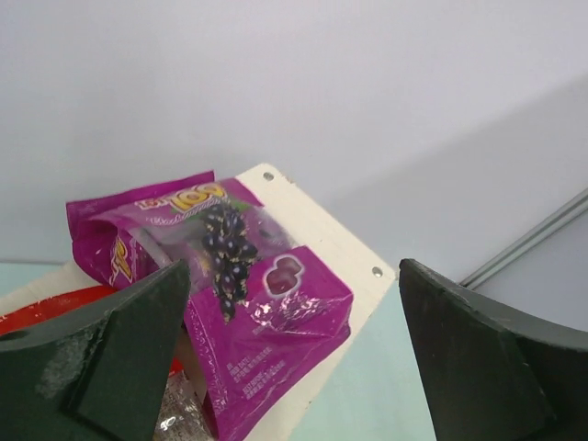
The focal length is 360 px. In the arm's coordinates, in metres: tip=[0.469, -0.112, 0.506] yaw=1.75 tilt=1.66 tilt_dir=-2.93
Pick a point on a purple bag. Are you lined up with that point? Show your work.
Purple bag: at (249, 302)
Where the gripper would land if it went straight down: (238, 354)
Error right in the picture ≈ 0.002 m
Error up in the picture ≈ 0.034 m
Picture right, in the arm's axes = (cos(yaw), sin(yaw)) = (cos(1.75), sin(1.75)) = (-0.178, 0.984)
Picture up, in the arm's axes = (-sin(yaw), cos(yaw)) = (-0.984, -0.178)
Move = error right × picture right + error up × picture up = 0.002 × (-0.178, 0.984) + 0.034 × (-0.984, -0.178) = (-0.034, -0.004) m
Target = tip + move = (0.469, -0.112) + (-0.034, -0.004) = (0.435, -0.116) m
Distance to move = √((-0.034)² + (-0.004)²) = 0.034 m
Lined up (within 0.02 m)? 0.034 ≥ 0.02, so no
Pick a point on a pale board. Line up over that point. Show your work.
Pale board: at (322, 239)
Where the gripper would land if it went straight down: (238, 354)
Error right in the picture ≈ 0.081 m
Error up in the picture ≈ 0.152 m
Picture right, in the arm's axes = (cos(yaw), sin(yaw)) = (cos(1.75), sin(1.75)) = (-0.178, 0.984)
Picture up, in the arm's axes = (-sin(yaw), cos(yaw)) = (-0.984, -0.178)
Move = error right × picture right + error up × picture up = 0.081 × (-0.178, 0.984) + 0.152 × (-0.984, -0.178) = (-0.164, 0.053) m
Target = tip + move = (0.469, -0.112) + (-0.164, 0.053) = (0.305, -0.059) m
Distance to move = √((-0.164)² + 0.053²) = 0.172 m
Lined up already (within 0.02 m)? 0.172 ≥ 0.02, so no
